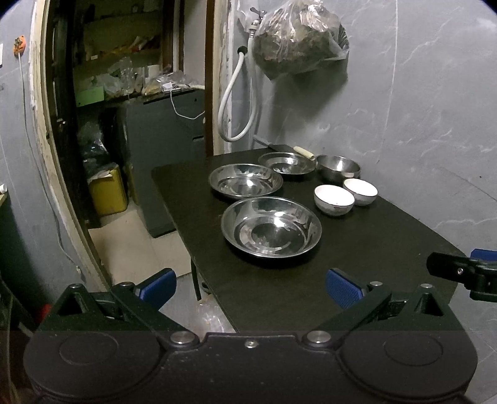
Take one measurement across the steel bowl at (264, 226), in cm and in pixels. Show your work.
Actual size ≈ 16.4 cm
Edge pixels: (221, 227), (321, 227)
Apparent size = 321 − 221 = 100 px
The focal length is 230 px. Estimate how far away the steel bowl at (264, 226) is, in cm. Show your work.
Depth = focal length × actual size / apparent size = 230 × 16.4 / 100 = 37.7 cm
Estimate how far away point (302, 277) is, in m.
0.322
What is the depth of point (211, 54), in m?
0.788
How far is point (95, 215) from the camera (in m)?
1.489
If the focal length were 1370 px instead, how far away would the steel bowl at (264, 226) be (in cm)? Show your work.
Depth = focal length × actual size / apparent size = 1370 × 16.4 / 100 = 224.7 cm
